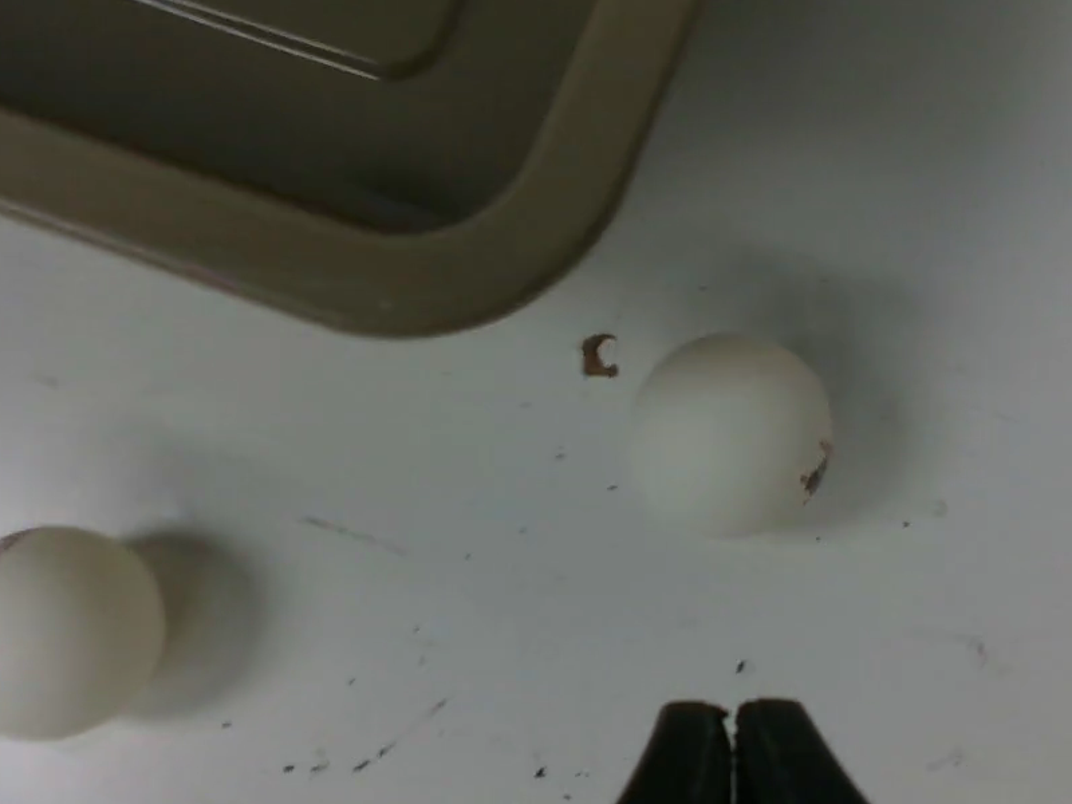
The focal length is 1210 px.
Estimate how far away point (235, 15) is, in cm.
27.2
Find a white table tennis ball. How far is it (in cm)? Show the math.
Position in the image: (50, 621)
Opposite edges: (9, 536), (86, 729)
Size in the image = √((86 - 9)² + (729 - 536)²) = 208 px
Physical size ≈ 3.9 cm
Depth = focal length · physical size / size in the image = 1210 · 3.9 / 208 = 22.7 cm
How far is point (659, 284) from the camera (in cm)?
26.4
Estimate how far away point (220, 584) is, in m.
0.26
